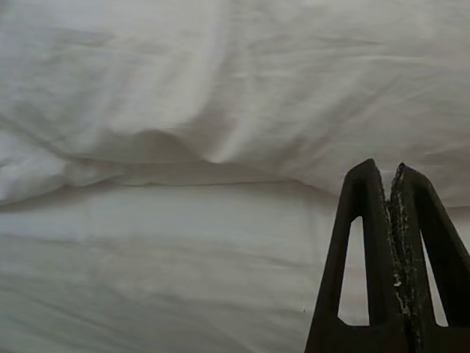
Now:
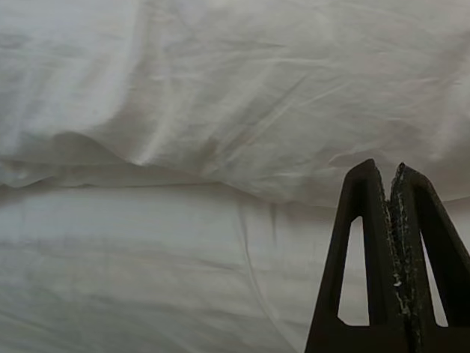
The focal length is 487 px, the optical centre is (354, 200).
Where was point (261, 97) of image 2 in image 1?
[353, 95]
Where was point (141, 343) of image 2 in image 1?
[202, 342]
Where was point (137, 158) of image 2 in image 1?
[214, 156]
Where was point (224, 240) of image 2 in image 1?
[294, 239]
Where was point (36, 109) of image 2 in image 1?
[117, 107]
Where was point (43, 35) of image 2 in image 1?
[126, 33]
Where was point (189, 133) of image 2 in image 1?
[275, 131]
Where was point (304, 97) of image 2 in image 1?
[398, 94]
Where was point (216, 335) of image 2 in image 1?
[281, 333]
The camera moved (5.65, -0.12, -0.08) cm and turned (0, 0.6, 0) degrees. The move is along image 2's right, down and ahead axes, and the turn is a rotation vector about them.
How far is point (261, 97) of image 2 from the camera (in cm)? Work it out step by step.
Match in image 1: (353, 95)
Lens distortion: small
With the camera's turn undone = (353, 95) rotated by (0, -0.6, 0) degrees = (348, 95)
Parallax in x = 348 − 261 = 87 px
Pixels from centre = 348 − 354 = -6 px
Depth = (focal length × move right − pixels from centre × move ahead) ÷ parallax = (487 × 5.65 − (-6) × (-0.08)) ÷ 87 = (2751.55 − 0.48) ÷ 87 = 2751.07 ÷ 87 = 31.6 cm
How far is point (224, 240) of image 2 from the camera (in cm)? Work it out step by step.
Match in image 1: (294, 239)
Lens distortion: small
With the camera's turn undone = (294, 239) rotated by (0, -0.6, 0) degrees = (289, 239)
Parallax in x = 289 − 224 = 65 px
Pixels from centre = 289 − 354 = -65 px
Depth = (focal length × move right − pixels from centre × move ahead) ÷ parallax = (487 × 5.65 − (-65) × (-0.08)) ÷ 65 = (2751.55 − 5.2) ÷ 65 = 2746.35 ÷ 65 = 42.3 cm
